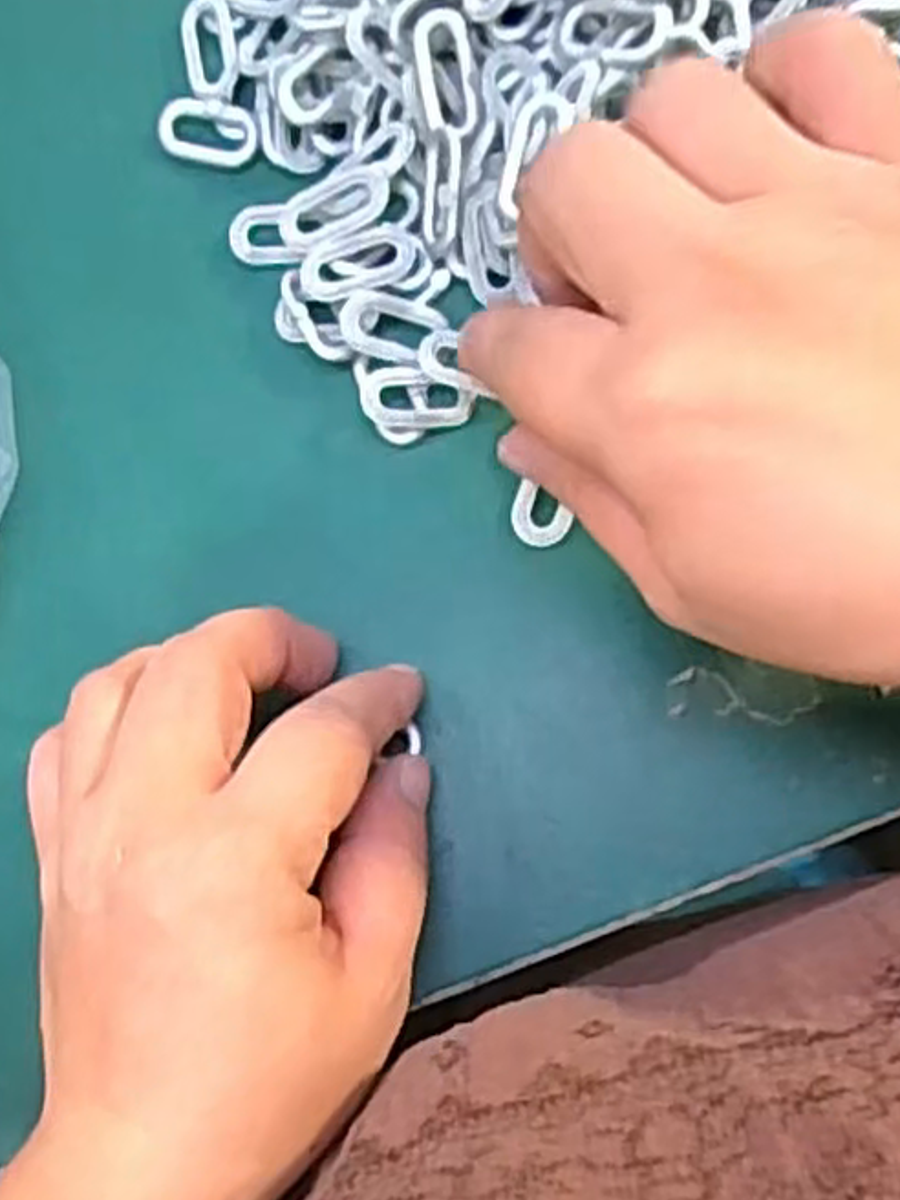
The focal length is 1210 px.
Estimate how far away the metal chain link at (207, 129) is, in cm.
29.7
